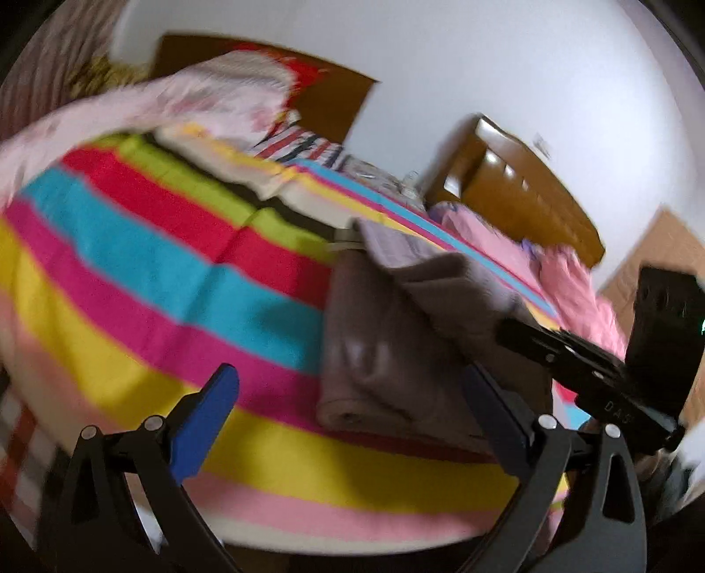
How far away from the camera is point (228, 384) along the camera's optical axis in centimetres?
9.8

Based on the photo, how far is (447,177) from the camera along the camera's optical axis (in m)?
1.435

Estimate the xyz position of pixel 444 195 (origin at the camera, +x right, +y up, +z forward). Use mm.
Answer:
(549, 555, 1465)

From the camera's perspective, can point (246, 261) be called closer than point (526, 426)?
No

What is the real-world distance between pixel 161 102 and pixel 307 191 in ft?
3.429

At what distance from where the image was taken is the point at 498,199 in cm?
142.5

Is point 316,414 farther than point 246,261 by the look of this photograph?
No

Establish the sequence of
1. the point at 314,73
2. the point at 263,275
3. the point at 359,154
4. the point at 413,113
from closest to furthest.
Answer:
the point at 263,275, the point at 314,73, the point at 413,113, the point at 359,154

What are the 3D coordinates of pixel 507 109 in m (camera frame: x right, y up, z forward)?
(0.969, 1.116, 1.197)

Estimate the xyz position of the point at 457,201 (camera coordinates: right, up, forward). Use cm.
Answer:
(63.0, 52.5, 147.3)

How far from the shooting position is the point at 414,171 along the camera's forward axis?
1.531 m

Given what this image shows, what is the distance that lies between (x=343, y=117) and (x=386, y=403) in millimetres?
1547

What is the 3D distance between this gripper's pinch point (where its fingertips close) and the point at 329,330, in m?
0.066

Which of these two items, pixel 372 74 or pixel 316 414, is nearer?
pixel 316 414

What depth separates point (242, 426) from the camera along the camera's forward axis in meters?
0.135

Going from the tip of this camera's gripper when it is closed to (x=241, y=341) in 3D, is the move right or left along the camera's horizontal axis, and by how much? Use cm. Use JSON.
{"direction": "left", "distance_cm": 7.5}

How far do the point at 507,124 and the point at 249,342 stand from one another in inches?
72.87

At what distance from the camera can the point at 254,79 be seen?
0.844 m

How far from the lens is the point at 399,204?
54.6 centimetres

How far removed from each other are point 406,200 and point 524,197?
2.784ft

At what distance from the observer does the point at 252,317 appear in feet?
0.634

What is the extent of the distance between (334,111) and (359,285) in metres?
1.457

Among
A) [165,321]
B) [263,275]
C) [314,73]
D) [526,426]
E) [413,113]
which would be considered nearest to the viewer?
[526,426]

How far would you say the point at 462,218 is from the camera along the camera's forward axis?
124.0 centimetres

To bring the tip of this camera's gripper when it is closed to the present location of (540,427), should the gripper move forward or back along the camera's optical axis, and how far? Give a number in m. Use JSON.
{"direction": "back", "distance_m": 0.071}

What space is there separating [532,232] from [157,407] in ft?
6.639

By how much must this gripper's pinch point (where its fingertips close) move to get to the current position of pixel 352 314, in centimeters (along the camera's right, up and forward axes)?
(0.1, 1.7, 6.7)
